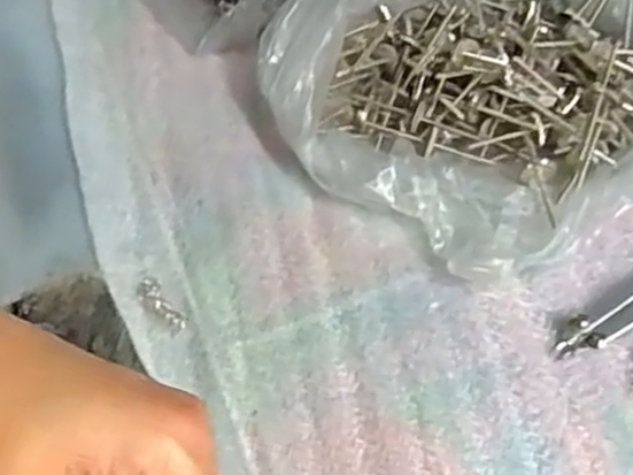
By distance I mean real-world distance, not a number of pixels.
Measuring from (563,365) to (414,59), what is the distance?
0.153 metres

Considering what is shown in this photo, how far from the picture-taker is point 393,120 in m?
0.374

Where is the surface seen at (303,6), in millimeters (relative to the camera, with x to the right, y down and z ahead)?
(-6, -107, 387)

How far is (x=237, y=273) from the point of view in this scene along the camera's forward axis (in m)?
0.350

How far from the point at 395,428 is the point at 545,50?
0.178 metres

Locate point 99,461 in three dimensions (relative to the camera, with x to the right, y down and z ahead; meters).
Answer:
(-0.055, 0.057, 0.219)

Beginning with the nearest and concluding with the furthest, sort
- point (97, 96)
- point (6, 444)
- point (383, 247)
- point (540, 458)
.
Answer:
point (6, 444) → point (540, 458) → point (383, 247) → point (97, 96)

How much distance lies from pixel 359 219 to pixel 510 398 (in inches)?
3.87

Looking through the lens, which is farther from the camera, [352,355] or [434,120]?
[434,120]

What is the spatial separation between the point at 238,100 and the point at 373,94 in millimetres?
69

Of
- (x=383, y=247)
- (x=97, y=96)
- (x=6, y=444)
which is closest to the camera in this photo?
(x=6, y=444)

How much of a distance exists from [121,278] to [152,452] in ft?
0.453

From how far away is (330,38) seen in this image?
36.9cm

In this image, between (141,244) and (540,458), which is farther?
(141,244)

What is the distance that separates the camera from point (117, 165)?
15.00 inches

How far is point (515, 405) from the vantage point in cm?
31.5

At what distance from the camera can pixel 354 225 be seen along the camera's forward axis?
36.2 cm

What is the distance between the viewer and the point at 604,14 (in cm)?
38.9

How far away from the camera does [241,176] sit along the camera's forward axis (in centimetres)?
37.5

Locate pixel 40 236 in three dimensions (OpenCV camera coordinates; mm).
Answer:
(-119, -1, 367)

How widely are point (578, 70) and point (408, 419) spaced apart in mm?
171

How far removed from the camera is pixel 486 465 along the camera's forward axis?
0.992 ft

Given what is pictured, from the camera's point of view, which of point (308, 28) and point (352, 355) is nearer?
point (352, 355)
